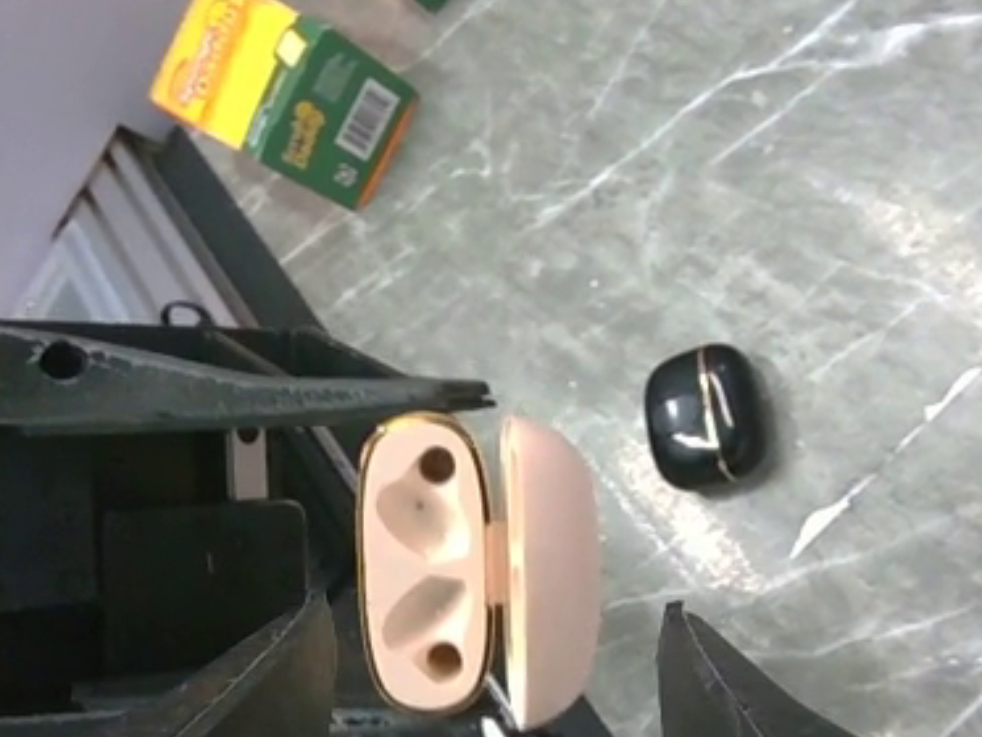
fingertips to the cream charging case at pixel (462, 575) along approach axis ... 2.4 cm
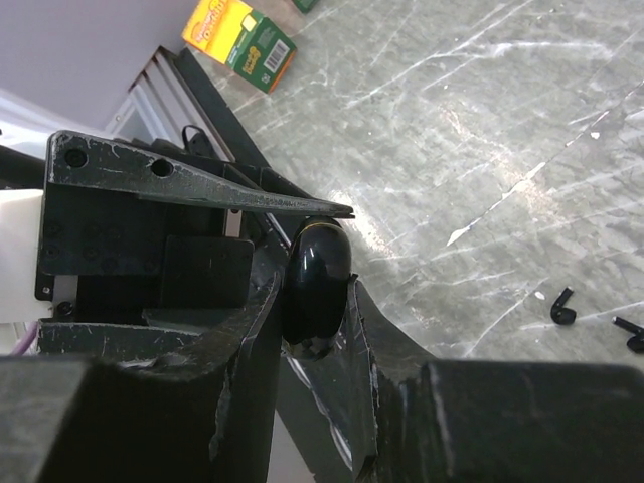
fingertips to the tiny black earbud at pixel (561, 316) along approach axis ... 7.4 cm
